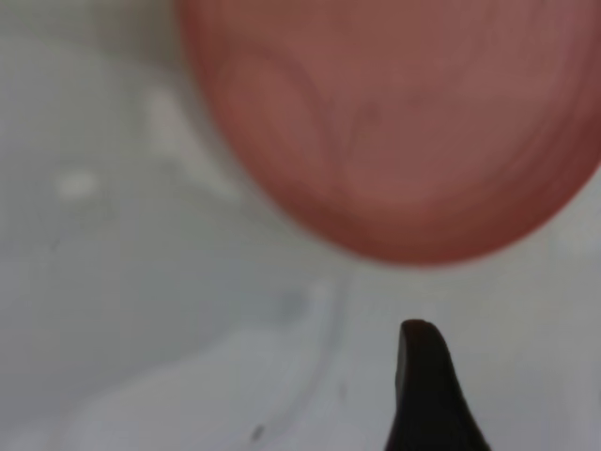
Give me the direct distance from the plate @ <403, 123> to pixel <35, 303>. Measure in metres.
Roughly 0.149 metres in a straight line.
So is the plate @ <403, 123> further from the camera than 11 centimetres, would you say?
yes
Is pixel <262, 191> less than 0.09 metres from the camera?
no
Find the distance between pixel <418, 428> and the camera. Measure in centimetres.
8.6 centimetres.
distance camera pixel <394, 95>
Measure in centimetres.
I'd estimate 22.5 centimetres.
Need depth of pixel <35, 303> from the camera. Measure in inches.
The depth is 7.5 inches.
